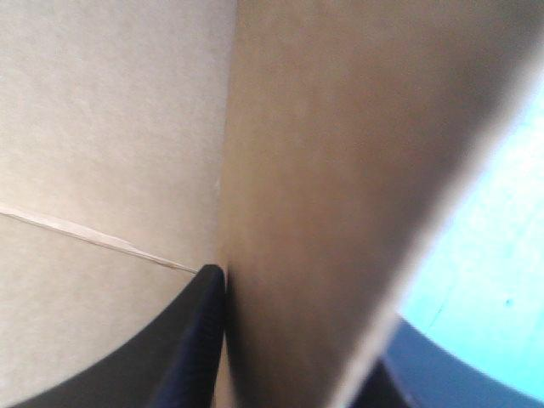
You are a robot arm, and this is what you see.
farther object (the spot at [516, 170] | the spot at [205, 280]): spot at [516, 170]
lens-to-spot at [523, 343] distance (meters): 0.24
distance camera to the spot at [136, 192] (meters): 0.23
depth at the spot at [519, 271] (meters): 0.23
